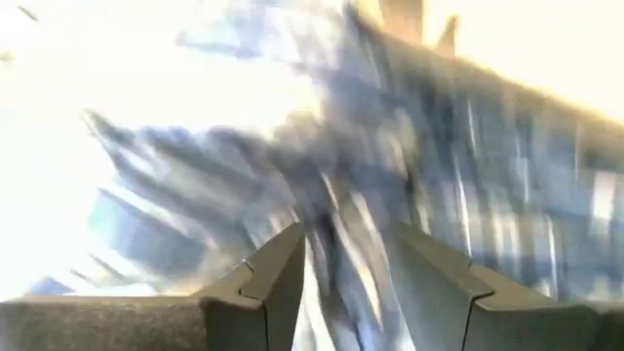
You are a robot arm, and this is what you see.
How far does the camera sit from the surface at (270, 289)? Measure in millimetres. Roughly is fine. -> 60
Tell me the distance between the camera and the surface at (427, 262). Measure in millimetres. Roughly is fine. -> 74
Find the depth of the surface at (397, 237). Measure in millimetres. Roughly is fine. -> 93
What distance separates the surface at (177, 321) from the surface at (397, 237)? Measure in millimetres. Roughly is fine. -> 71
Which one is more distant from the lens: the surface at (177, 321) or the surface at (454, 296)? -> surface at (454, 296)
